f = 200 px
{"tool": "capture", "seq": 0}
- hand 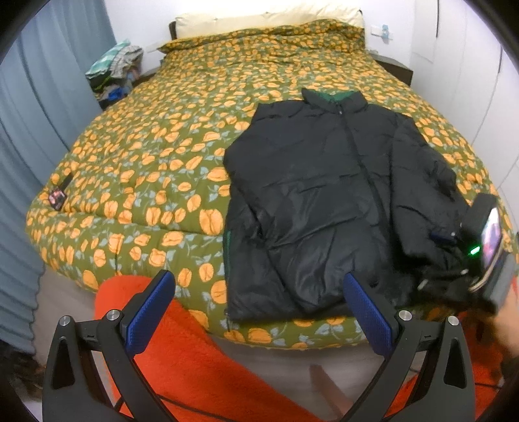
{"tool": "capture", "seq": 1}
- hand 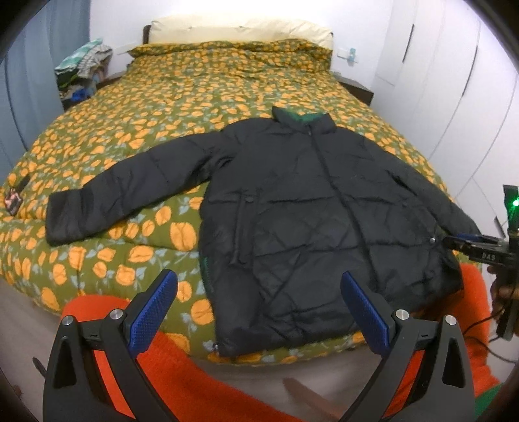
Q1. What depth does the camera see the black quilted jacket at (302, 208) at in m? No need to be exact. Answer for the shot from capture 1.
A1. Close to 0.34 m.

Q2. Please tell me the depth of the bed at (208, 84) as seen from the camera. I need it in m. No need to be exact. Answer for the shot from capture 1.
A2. Depth: 0.83 m.

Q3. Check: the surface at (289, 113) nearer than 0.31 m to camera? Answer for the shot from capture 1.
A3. nope

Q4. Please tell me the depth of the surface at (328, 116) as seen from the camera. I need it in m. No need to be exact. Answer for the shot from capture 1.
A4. Looks like 0.59 m.

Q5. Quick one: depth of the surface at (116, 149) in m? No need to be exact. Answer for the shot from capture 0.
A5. Looks like 0.56 m.

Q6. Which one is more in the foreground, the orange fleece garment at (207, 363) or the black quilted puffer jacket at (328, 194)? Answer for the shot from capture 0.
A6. The orange fleece garment sits closer.

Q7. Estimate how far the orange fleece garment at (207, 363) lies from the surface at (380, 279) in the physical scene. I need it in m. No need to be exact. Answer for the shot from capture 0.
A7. That's roughly 0.24 m.

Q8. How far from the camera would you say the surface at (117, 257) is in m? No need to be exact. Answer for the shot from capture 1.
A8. The depth is 0.26 m.

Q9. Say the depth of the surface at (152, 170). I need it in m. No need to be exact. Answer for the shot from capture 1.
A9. Roughly 0.36 m.

